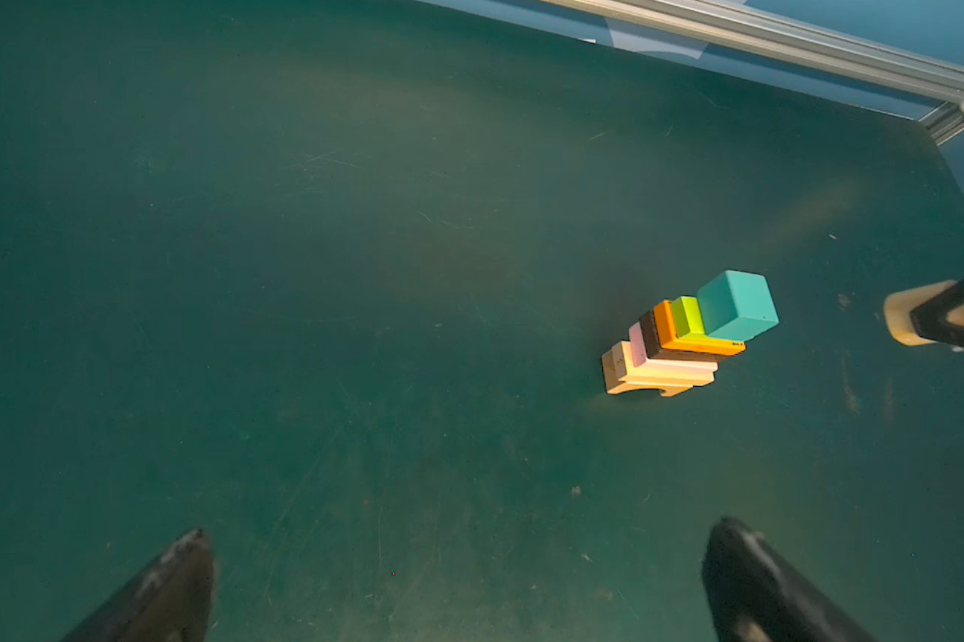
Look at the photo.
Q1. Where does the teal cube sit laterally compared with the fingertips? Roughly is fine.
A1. Estimate: 169 millimeters to the right.

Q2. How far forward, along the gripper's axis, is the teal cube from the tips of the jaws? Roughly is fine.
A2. 189 millimeters from the fingertips.

